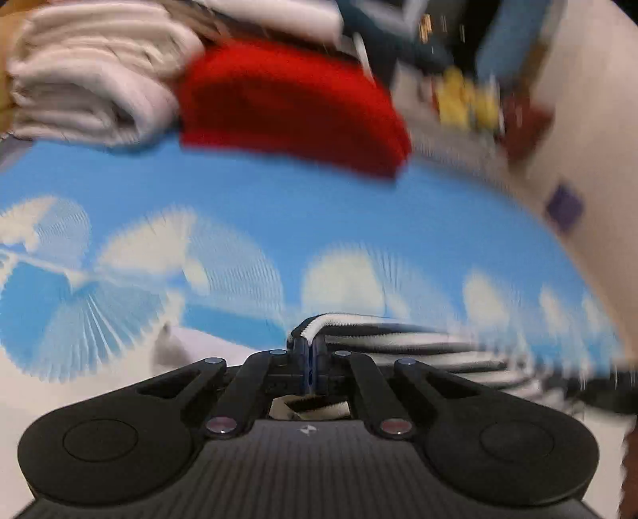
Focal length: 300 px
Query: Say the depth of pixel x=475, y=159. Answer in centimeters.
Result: roughly 117.9 cm
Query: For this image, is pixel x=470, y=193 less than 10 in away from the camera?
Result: no
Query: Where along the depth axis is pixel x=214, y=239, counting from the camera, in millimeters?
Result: roughly 395 mm
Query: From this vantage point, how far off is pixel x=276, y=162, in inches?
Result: roughly 23.4 in
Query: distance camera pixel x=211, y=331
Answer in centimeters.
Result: roughly 30.1 cm
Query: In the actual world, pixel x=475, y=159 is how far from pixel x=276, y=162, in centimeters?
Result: roughly 106.9 cm
